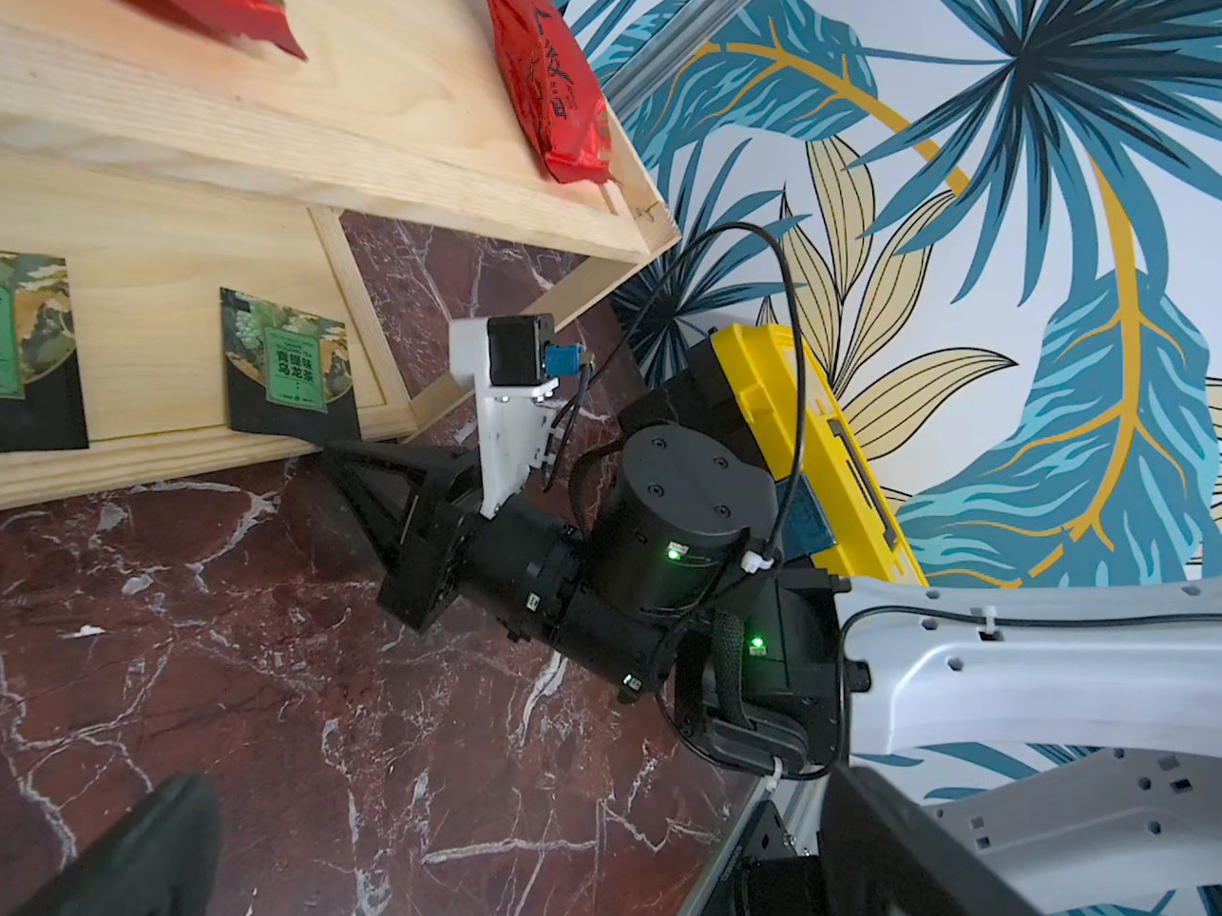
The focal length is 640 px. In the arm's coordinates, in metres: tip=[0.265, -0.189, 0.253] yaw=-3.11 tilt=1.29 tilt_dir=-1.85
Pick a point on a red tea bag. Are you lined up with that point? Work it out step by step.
Red tea bag: at (549, 77)
Going straight down, the gripper lands at: (28, 911)
Offset right in the image ≈ 0.018 m
Offset up in the image ≈ 0.257 m
Image right, in the arm's axes = (cos(yaw), sin(yaw)) = (cos(-3.11), sin(-3.11)) = (-1.000, -0.032)
Image up, in the arm's axes = (-sin(yaw), cos(yaw)) = (0.032, -1.000)
Move = offset right × image right + offset up × image up = 0.018 × (-1.000, -0.032) + 0.257 × (0.032, -1.000) = (-0.010, -0.258) m
New position = tip + move = (0.265, -0.189) + (-0.010, -0.258) = (0.255, -0.447) m
Distance to move = √((-0.010)² + (-0.258)²) = 0.258 m
Lined up (within 0.02 m)? 0.258 ≥ 0.02, so no
